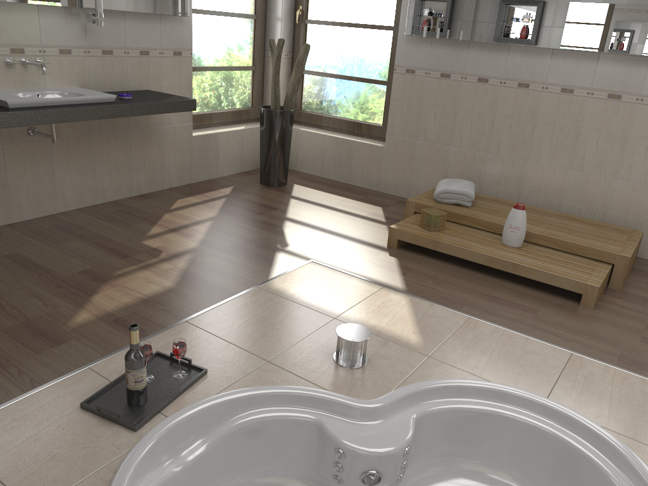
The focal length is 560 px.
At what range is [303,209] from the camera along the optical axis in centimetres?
429

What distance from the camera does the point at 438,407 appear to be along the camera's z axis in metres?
2.22

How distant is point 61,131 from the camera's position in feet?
12.0

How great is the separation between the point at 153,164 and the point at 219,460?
2.83m

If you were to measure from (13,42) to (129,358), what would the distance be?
2351mm

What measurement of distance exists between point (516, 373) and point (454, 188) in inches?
72.7

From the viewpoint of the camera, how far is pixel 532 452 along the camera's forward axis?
221 centimetres

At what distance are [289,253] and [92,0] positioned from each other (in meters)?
2.00

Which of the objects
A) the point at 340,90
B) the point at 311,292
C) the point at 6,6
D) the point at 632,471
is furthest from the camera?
the point at 340,90

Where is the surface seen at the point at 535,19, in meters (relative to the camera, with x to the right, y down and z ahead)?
(1.44, -1.52, 3.81)

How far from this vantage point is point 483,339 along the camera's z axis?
2647mm

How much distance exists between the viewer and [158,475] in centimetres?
183

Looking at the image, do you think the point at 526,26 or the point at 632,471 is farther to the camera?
the point at 526,26

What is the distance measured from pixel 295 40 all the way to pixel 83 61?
2.18 m

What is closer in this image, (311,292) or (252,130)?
(311,292)

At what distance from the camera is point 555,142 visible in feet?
13.2

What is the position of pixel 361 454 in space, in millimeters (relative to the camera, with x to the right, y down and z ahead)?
(131, 736, 1958)

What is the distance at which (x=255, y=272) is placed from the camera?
315 cm

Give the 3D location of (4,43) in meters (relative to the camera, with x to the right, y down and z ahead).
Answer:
(-1.84, -1.14, 3.22)

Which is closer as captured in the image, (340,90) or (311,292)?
(311,292)

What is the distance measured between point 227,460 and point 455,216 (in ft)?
7.67

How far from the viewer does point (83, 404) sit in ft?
6.42

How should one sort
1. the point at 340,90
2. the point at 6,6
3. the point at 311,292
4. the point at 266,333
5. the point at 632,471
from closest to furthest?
1. the point at 632,471
2. the point at 266,333
3. the point at 311,292
4. the point at 6,6
5. the point at 340,90
